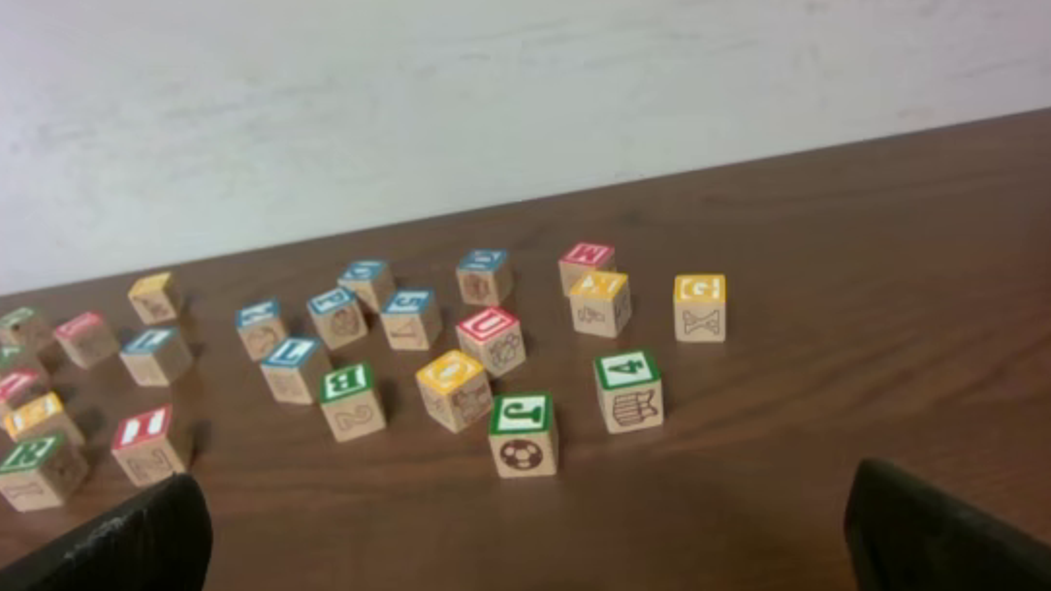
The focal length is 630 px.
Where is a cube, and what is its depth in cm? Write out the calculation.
Location: (627, 371)
Opposite edges: (624, 354), (635, 429)
Span in the image = √((635 − 624)² + (429 − 354)²) = 76 px
Real span ≈ 4.0 cm
Distance from the camera = focal length × real span ÷ span in the image = 630 × 4.0 ÷ 76 = 33.2 cm
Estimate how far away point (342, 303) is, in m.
0.445
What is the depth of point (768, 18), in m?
0.553
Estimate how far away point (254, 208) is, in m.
0.619
